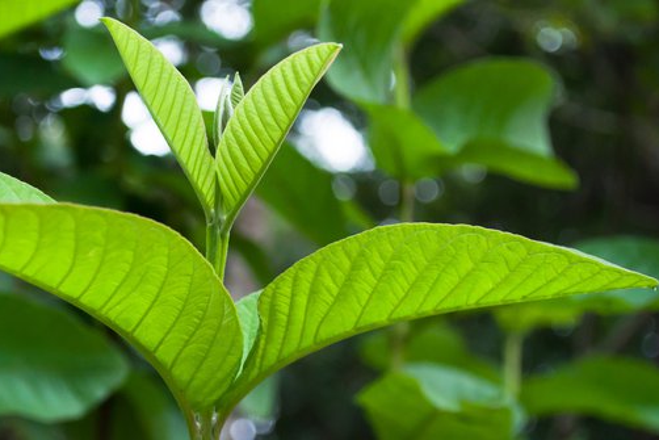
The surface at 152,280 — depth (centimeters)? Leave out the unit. 32.2
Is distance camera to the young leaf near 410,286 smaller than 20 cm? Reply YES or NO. NO
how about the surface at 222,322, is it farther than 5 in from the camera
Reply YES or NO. YES
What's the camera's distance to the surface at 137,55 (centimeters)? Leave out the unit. 33.1
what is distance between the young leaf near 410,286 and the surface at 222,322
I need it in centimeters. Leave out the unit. 4.3
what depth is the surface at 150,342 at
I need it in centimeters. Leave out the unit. 33.5
